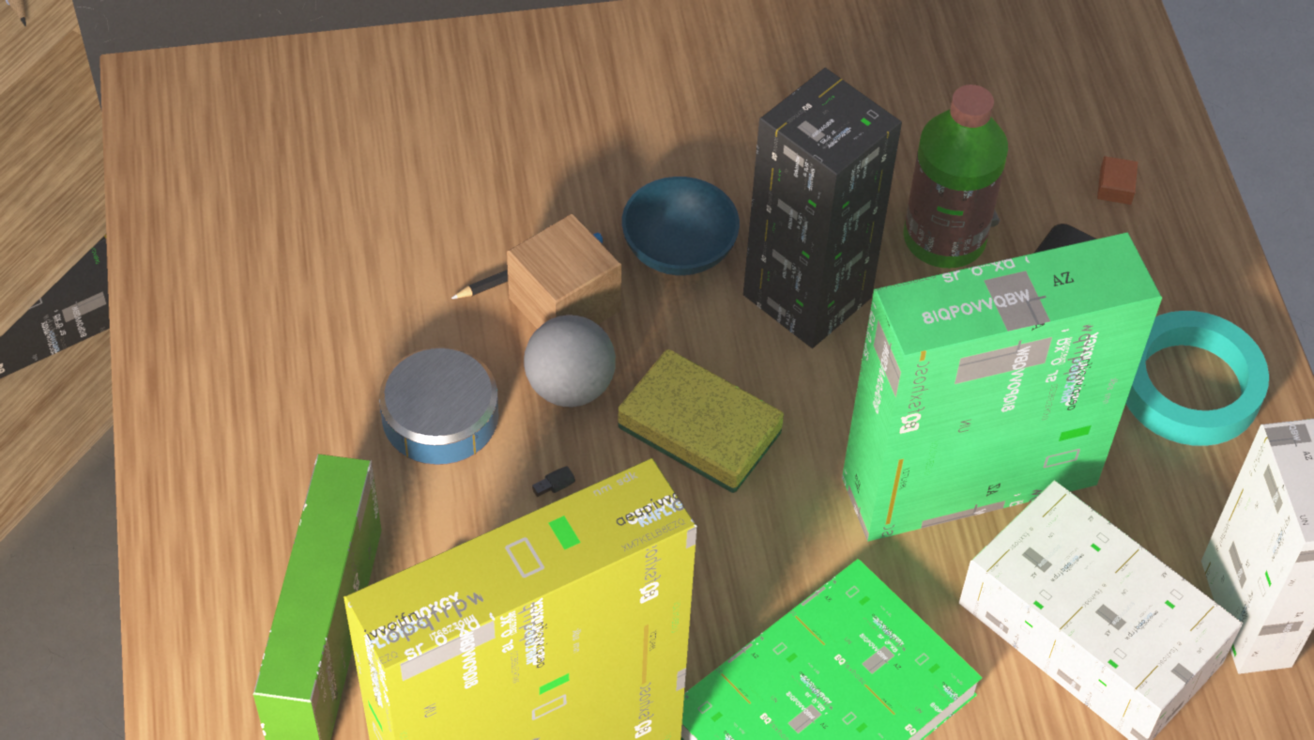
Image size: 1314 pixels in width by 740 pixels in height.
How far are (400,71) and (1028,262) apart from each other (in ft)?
2.028

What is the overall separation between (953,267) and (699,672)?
404 mm

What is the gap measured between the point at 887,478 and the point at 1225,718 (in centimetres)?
28.0

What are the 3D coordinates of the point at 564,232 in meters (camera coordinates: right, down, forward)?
(-0.069, -0.102, 1.680)

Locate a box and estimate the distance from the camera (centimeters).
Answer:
[818, 206], 157.1 centimeters

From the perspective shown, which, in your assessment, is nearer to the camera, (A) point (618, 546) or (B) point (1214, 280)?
(A) point (618, 546)

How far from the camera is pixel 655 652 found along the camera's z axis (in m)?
1.345

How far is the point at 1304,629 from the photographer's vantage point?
150.8 centimetres

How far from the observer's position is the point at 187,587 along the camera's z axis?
5.147ft

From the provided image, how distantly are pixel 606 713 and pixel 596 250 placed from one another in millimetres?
419

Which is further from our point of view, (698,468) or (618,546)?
(698,468)

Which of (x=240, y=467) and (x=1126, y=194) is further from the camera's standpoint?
(x=1126, y=194)

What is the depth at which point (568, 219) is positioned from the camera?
1687 millimetres

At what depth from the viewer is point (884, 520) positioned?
158.5 cm

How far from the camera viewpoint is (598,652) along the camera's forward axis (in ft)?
4.284

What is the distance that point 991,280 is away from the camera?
1453 mm

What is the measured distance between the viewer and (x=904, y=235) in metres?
1.760

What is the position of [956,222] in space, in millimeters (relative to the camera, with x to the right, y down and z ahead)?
(225, -111, 1699)
